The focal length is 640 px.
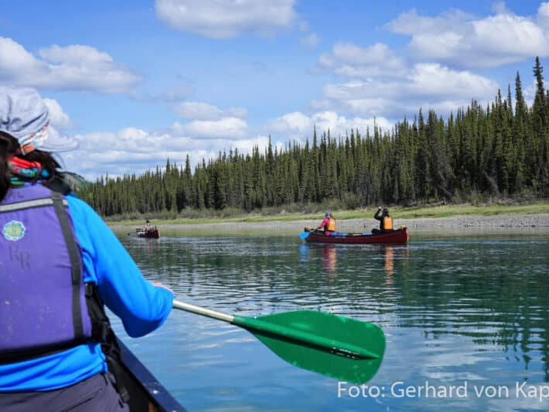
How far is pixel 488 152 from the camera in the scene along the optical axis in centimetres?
7954

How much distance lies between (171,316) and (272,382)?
6.10 m

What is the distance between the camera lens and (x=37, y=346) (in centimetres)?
240

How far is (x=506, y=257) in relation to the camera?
26.4m

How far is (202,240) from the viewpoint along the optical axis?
52.6 m

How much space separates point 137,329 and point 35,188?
764mm

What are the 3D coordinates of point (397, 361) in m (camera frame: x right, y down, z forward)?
(1.99, 2.50, 10.32)

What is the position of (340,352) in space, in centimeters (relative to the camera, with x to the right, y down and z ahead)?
(41, 91, 396)

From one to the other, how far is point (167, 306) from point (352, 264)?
24844 millimetres

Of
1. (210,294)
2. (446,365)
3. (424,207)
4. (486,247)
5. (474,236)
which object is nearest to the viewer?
(446,365)

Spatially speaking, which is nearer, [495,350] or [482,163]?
[495,350]

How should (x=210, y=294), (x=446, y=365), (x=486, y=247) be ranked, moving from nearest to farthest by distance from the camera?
1. (x=446, y=365)
2. (x=210, y=294)
3. (x=486, y=247)

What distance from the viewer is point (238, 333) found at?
12.8m

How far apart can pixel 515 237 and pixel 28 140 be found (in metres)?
38.8

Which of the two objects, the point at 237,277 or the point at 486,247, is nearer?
the point at 237,277

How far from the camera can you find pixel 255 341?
1194 centimetres

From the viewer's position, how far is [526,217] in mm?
53254

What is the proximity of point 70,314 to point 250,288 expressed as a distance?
57.6 ft

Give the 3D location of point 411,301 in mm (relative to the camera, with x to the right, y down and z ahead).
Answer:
(3513, 2446, 16444)

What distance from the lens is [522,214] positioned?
179ft

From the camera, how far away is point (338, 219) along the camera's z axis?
242 ft

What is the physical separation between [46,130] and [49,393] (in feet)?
3.45
